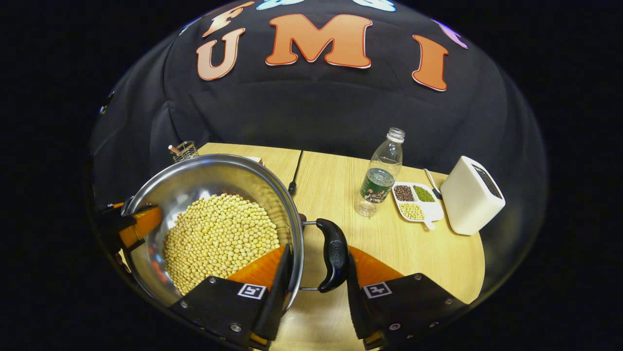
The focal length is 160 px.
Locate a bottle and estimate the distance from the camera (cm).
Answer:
(381, 171), 26.6 cm

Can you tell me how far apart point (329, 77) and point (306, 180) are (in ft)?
1.361

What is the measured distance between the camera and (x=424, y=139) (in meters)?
0.531

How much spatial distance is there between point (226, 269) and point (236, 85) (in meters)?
0.705

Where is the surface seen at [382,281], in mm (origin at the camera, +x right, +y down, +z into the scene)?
(42, 69, 67)

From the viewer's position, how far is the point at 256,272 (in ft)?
0.272

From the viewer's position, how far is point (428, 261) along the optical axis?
227 mm

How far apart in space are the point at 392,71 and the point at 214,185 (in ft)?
2.103

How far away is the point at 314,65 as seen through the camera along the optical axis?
406 millimetres

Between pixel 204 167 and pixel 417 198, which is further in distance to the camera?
pixel 417 198

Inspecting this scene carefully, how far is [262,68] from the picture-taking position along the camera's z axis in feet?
1.399

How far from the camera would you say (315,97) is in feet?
1.649

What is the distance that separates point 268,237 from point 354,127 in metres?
0.551

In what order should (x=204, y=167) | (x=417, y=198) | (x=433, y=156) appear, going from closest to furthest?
1. (x=204, y=167)
2. (x=417, y=198)
3. (x=433, y=156)

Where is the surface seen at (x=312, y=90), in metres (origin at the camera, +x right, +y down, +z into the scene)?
(-0.001, -0.367, 0.481)

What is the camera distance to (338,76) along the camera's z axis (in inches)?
16.79

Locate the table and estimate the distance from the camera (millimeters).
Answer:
(389, 243), 281 millimeters

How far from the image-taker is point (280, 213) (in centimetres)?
16.6

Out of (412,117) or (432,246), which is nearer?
(432,246)
